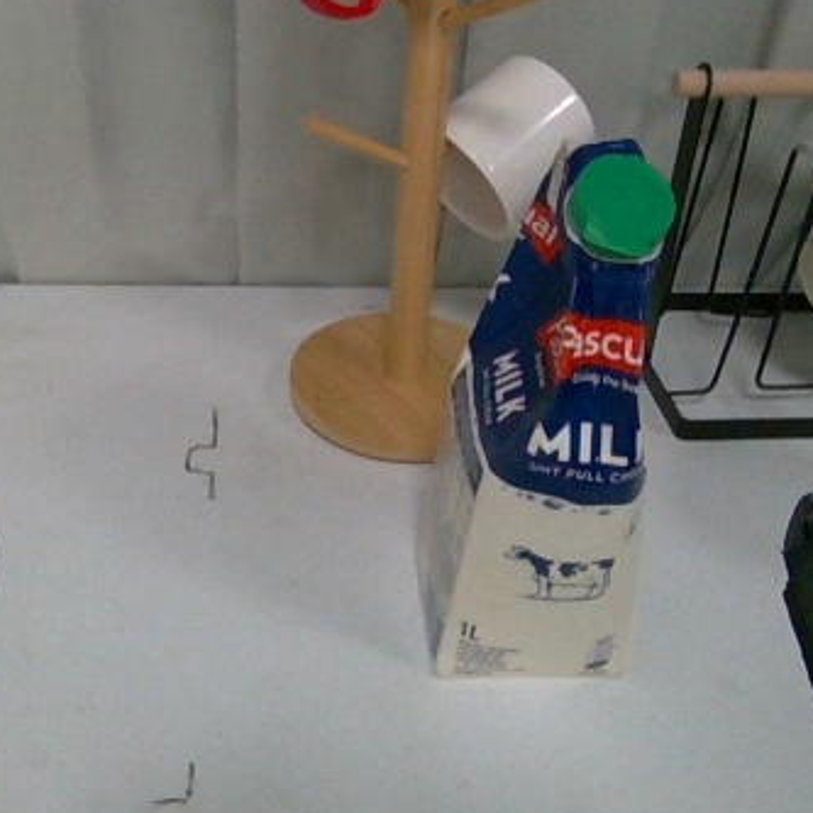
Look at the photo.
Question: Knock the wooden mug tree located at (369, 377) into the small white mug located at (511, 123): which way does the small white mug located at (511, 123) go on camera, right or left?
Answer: right

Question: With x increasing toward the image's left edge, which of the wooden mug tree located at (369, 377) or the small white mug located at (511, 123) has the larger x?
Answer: the wooden mug tree

